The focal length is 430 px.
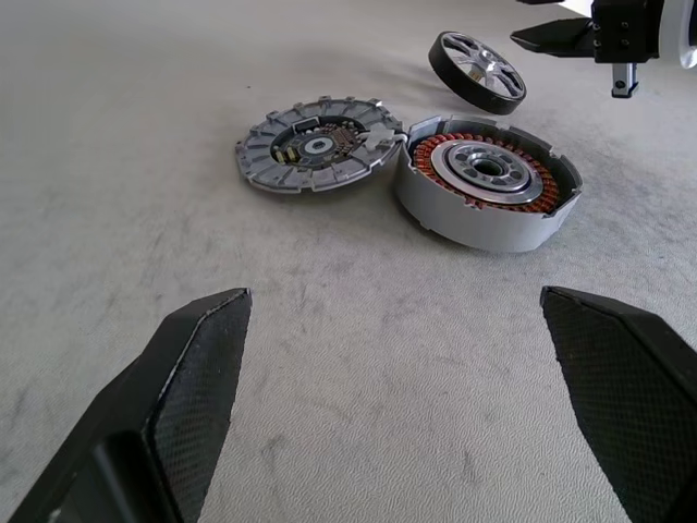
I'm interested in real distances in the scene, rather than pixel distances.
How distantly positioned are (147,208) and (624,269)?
0.766 feet

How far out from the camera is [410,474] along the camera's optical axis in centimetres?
12.8

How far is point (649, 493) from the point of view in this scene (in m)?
0.067

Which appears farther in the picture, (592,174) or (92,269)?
(592,174)

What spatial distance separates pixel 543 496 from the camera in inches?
5.01

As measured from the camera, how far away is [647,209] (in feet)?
0.842

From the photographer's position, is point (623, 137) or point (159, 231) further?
point (623, 137)

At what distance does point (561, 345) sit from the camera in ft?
0.312

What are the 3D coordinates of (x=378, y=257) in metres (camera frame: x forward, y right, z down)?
(0.196, 0.013, -0.003)

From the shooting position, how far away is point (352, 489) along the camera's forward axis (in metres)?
0.123

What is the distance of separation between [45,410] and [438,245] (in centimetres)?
16.6

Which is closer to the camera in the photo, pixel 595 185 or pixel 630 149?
pixel 595 185

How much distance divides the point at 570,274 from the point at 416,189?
8.4 centimetres

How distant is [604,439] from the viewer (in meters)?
0.078

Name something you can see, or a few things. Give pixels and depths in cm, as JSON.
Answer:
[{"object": "motor housing", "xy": [487, 180], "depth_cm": 21.0}, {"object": "lid", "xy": [316, 144], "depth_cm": 24.1}]

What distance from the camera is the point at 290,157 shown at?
0.232 metres

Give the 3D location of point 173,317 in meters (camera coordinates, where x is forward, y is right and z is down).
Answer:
(0.077, -0.032, 0.010)

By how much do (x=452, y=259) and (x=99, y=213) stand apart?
0.164 meters
